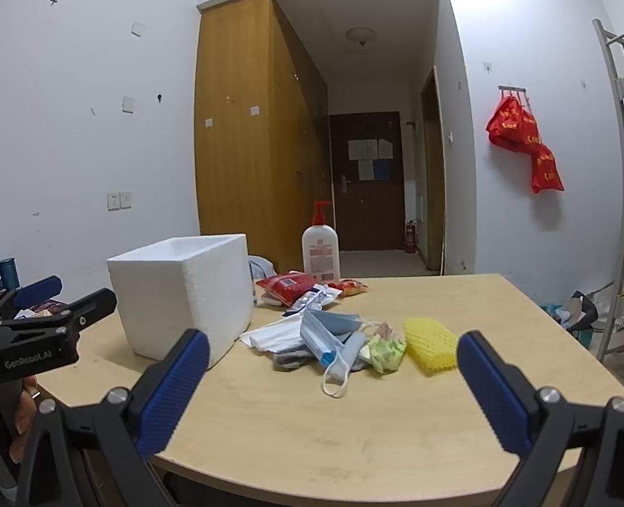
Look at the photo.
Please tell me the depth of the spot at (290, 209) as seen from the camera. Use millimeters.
2316 millimeters
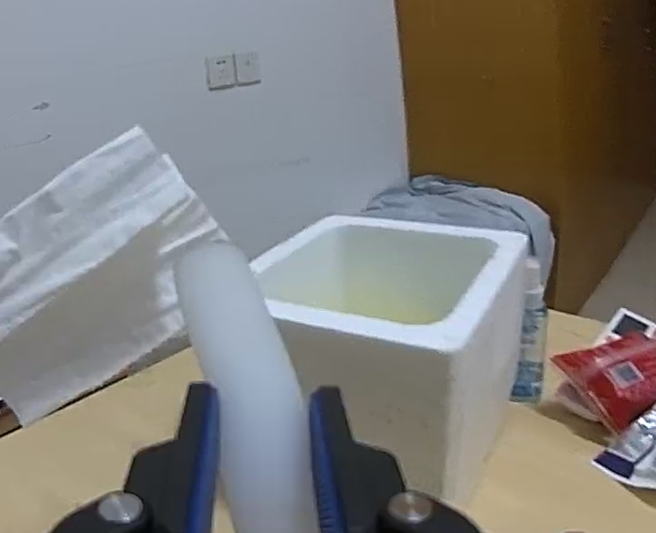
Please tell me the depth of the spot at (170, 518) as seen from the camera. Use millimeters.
74 millimeters
